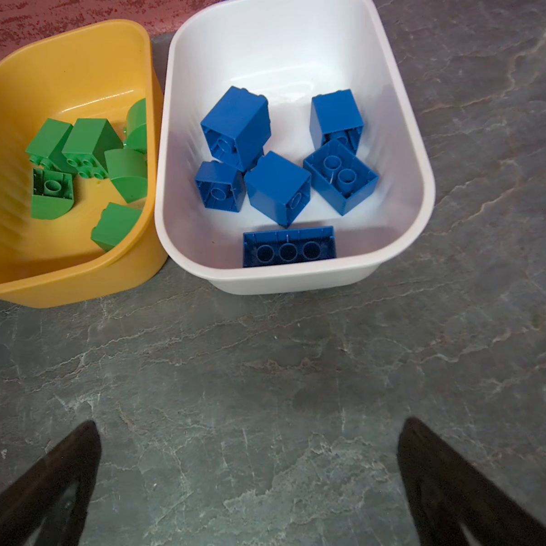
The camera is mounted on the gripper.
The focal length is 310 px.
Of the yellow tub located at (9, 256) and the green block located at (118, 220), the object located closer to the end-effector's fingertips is the green block.
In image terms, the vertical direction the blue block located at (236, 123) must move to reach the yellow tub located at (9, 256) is down.
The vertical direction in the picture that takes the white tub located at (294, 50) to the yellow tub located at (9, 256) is down.
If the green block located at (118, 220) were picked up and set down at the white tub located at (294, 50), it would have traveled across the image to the right.
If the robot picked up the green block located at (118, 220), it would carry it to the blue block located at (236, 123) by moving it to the right in the frame.
